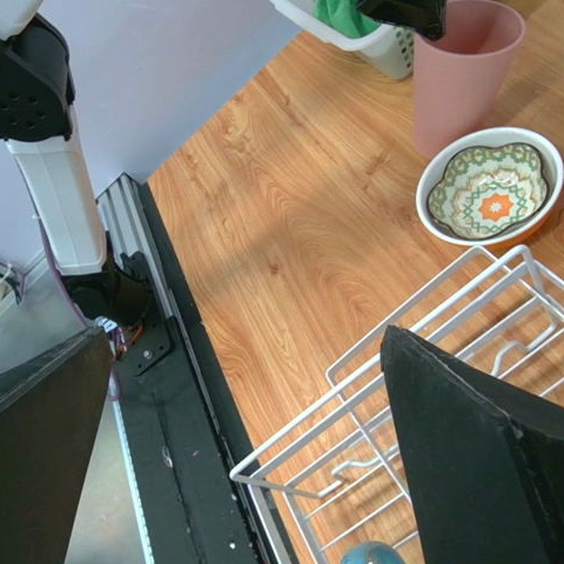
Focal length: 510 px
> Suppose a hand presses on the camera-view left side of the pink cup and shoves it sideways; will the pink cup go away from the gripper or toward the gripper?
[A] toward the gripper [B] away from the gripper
B
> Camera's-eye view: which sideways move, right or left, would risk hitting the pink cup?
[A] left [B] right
B
